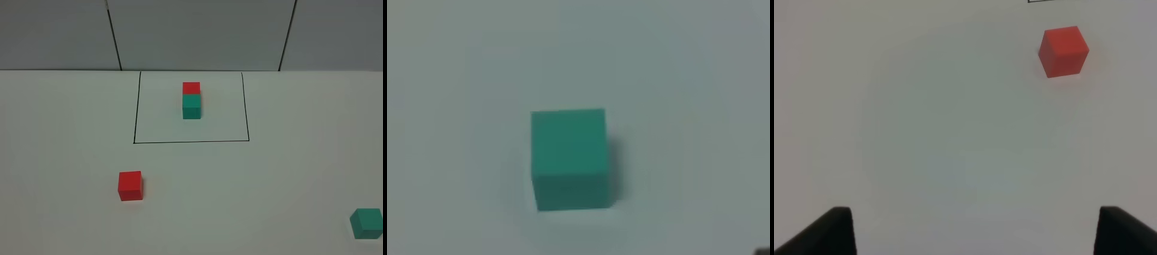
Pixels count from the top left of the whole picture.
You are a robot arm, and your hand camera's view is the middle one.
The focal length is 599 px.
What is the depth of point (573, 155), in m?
0.340
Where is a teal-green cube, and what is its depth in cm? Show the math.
Pixel: (570, 158)
Edge pixels: (569, 111), (574, 210)
Span in the image = √((574 - 569)² + (210 - 111)²) = 99 px
Real span ≈ 6.0 cm
Distance from the camera = focal length × real span / span in the image = 599 × 6.0 / 99 = 36.3 cm
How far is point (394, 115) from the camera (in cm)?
40.9
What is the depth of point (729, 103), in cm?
39.9
